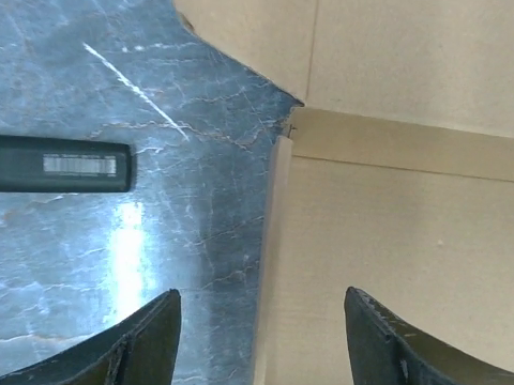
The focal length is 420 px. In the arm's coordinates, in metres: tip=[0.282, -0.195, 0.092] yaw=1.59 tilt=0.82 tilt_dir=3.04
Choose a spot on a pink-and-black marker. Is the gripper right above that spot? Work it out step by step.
Pink-and-black marker: pixel (26, 160)
Going straight down, the gripper lands at: (246, 273)
Error right in the picture ≈ -0.104 m
Error up in the picture ≈ 0.057 m
Picture right, in the arm's axes = (cos(yaw), sin(yaw)) = (cos(1.59), sin(1.59)) = (-0.019, 1.000)
Picture up, in the arm's axes = (-sin(yaw), cos(yaw)) = (-1.000, -0.019)
Move = error right * picture right + error up * picture up = -0.104 * (-0.019, 1.000) + 0.057 * (-1.000, -0.019) = (-0.055, -0.105) m
Goal = tip + move = (0.282, -0.195) + (-0.055, -0.105) = (0.227, -0.300) m
Distance to move = sqrt((-0.055)^2 + (-0.105)^2) = 0.119 m
Lined up (within 0.02 m)? 0.119 >= 0.02, so no
